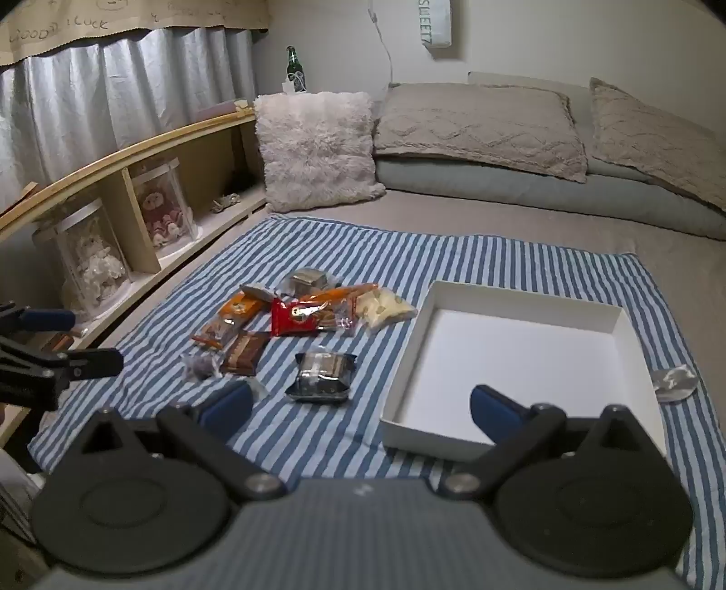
1. how much farther is the spot at column 527, row 336 compared to the spot at column 134, row 411
100 millimeters
2. What's the 3D distance the spot at column 433, row 258 to the spot at column 134, row 411?
608 millimeters
3. Say whether the spot at column 439, row 253 is located less than 900 millimeters from the camera that shot this.
yes
4. Work out how far the spot at column 306, row 291 is from the camera's viewpoint.
592 millimeters
5. how far between the spot at column 439, row 253 and the spot at column 428, row 344
279 millimeters
